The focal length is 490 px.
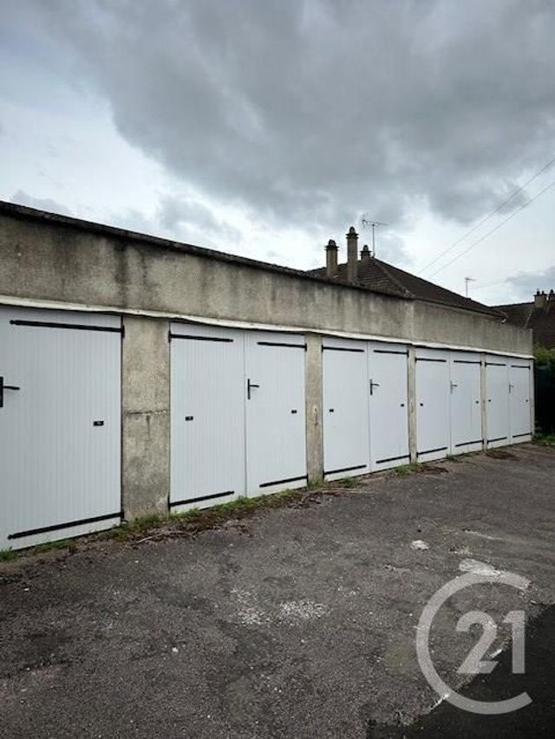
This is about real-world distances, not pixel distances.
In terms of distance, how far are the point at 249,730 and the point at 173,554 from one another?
2.54 meters

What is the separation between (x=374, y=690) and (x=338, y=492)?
15.7 ft

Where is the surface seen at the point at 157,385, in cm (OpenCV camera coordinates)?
(-143, 19, 584)

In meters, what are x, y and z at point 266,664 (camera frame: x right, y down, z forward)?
(-0.06, 1.73, 2.86)

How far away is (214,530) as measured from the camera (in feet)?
17.8

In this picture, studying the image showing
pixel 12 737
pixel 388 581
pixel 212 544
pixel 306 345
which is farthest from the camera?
pixel 306 345

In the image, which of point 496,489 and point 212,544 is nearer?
point 212,544

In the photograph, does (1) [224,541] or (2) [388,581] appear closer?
(2) [388,581]

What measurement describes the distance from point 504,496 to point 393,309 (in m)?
3.81

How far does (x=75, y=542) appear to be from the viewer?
494 cm

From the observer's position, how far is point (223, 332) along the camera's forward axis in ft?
21.4

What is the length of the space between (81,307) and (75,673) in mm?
3503

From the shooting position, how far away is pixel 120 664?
2.83m

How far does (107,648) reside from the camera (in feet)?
9.87

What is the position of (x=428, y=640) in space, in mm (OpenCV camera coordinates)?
(982, 1761, 3178)

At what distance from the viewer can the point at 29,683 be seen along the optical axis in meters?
2.64

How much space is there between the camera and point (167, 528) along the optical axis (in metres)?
5.43

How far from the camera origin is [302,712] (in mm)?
2430

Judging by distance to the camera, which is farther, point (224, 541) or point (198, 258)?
point (198, 258)

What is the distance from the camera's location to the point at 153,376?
19.0ft

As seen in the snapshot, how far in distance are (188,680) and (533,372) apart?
14758 millimetres

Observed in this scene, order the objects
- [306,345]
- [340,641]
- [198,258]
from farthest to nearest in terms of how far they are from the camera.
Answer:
[306,345], [198,258], [340,641]

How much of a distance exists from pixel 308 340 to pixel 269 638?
5069 millimetres
